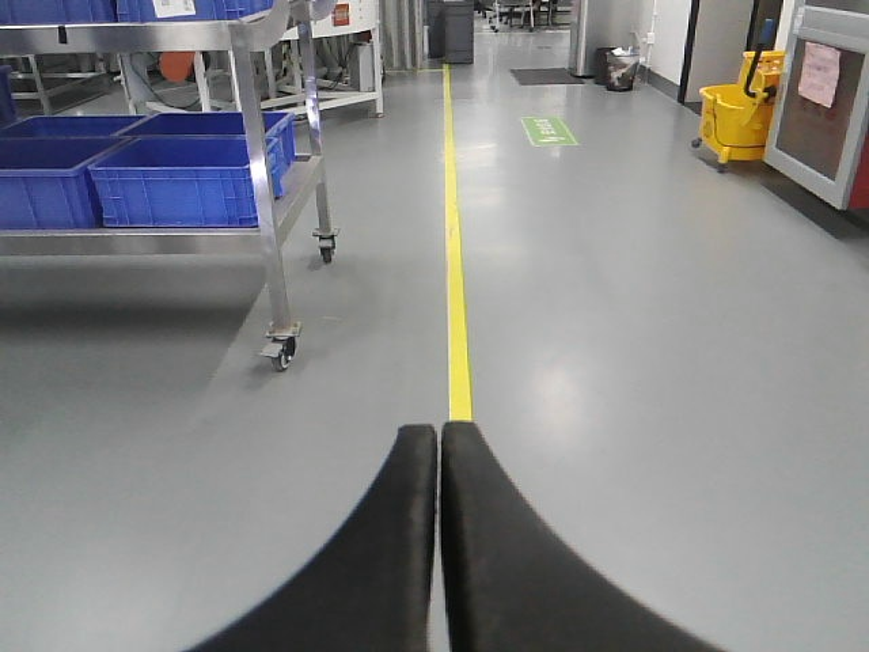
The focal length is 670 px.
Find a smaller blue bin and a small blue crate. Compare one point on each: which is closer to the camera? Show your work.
Smaller blue bin: at (41, 125), depth ~ 226.9 cm
Small blue crate: at (158, 182), depth ~ 172.9 cm
Compare the depths: 172.9 < 226.9
Closer to the camera: small blue crate
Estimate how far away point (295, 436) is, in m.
1.606
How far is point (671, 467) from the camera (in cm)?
146.6
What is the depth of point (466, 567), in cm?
7.6
